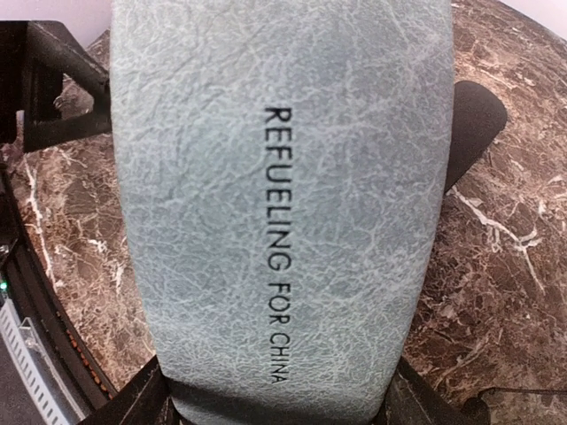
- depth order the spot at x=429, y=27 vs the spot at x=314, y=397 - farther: spot at x=314, y=397
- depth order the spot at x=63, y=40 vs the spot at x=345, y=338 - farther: spot at x=63, y=40
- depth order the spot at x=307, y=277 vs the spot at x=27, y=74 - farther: spot at x=27, y=74
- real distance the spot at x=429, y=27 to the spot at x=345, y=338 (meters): 0.066
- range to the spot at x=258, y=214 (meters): 0.055
